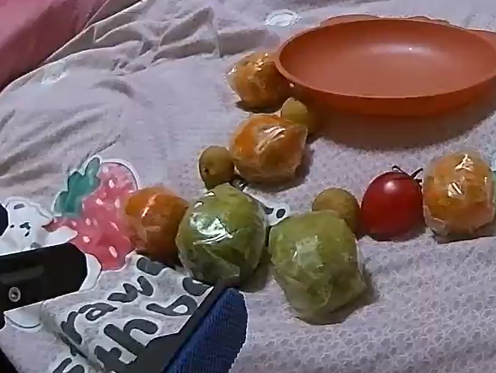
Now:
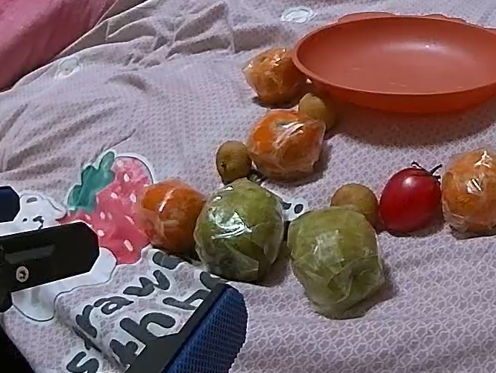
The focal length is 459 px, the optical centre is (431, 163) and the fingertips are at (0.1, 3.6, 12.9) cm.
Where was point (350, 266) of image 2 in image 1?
[329, 271]
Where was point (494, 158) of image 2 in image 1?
[476, 161]
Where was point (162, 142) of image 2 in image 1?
[146, 147]
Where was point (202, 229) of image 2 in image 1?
[184, 235]
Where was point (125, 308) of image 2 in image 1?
[109, 314]
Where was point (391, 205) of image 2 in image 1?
[373, 209]
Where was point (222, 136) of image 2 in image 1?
[205, 141]
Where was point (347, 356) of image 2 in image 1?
[327, 362]
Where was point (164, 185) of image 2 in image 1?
[148, 190]
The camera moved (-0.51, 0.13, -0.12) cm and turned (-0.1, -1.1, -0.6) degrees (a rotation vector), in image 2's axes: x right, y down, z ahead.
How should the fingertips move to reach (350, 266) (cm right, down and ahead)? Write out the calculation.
In image 1: (329, 271)
Lens distortion: small
With the camera's turn undone = (329, 271) rotated by (0.1, 1.1, 0.6) degrees = (337, 269)
Shift in x = 337 - 350 = -13 px
Pixels from centre = 337 - 431 = -94 px
Depth = (focal length * move right - pixels from centre * move ahead) / shift = (459 * (-0.51) - (-94) * (-0.12)) / (-13) = (-234.09 - 11.28) / (-13) = -245.37 / (-13) = 18.9 cm
Right of the camera = (x - centre x) * depth / focal length = (350 - 431) * 18.9 / 459 = -3.3 cm
Down from the camera = (y - centre y) * depth / focal length = (266 - 163) * 18.9 / 459 = 4.2 cm
From the fingertips = (right, down, depth) - fingertips = (-3.3, 4.2, 18.9) - (0.1, 3.6, 12.9) = (-3.4, 0.6, 6.0) cm
Between the fingers? no
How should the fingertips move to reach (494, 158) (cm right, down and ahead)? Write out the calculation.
In image 1: (476, 161)
Lens distortion: small
With the camera's turn undone = (476, 161) rotated by (0.1, 1.1, 0.6) degrees = (485, 161)
Shift in x = 485 - 494 = -9 px, too small to triangulate
Depth by eye: about 22.2 cm
Right of the camera = (x - centre x) * depth / focal length = (494 - 431) * 22.2 / 459 = 3.0 cm
Down from the camera = (y - centre y) * depth / focal length = (158 - 163) * 22.2 / 459 = -0.2 cm
From the fingertips = (right, down, depth) - fingertips = (3.0, -0.2, 22.2) - (0.1, 3.6, 12.9) = (2.9, -3.8, 9.3) cm
Between the fingers? no
